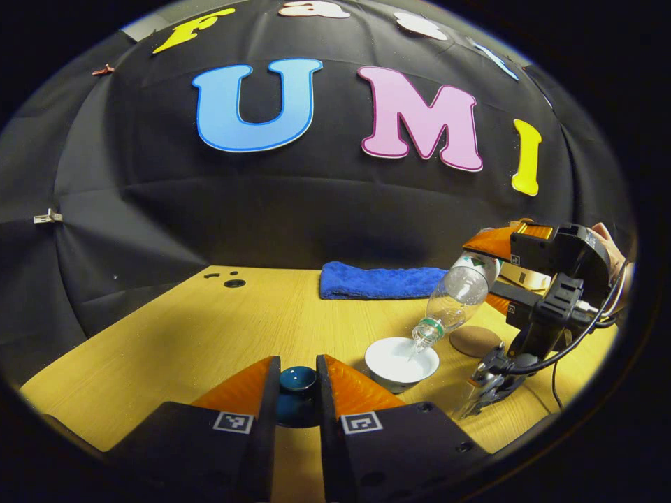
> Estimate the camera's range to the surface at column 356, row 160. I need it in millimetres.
approximately 487 mm
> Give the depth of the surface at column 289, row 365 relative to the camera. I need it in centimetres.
approximately 24.2 cm
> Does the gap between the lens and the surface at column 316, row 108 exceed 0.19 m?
yep
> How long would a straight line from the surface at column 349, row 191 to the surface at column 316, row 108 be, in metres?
approximately 0.244 m
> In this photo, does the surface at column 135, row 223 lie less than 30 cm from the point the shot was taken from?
nope
